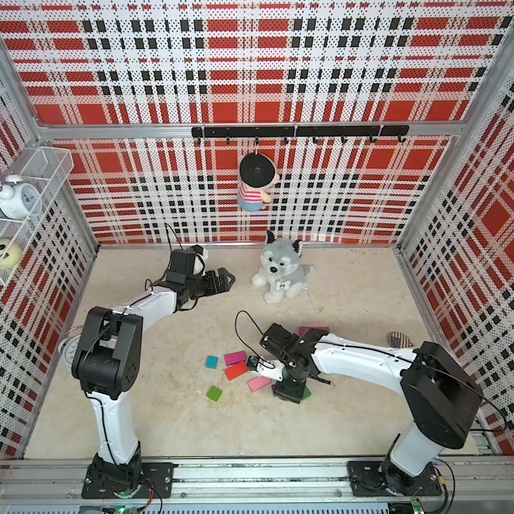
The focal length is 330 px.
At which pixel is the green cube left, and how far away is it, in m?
(215, 394), 0.884 m
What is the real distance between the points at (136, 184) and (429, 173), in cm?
95.2
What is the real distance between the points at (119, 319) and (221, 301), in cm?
53.6
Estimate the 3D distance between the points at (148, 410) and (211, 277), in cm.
38.6
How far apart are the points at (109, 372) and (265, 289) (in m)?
0.670
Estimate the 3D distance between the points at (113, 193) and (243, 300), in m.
0.569
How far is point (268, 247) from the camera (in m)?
0.961
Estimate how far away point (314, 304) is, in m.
1.077
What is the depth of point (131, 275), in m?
1.155
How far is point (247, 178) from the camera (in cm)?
96.1
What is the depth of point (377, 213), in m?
1.183
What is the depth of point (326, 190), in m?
1.114
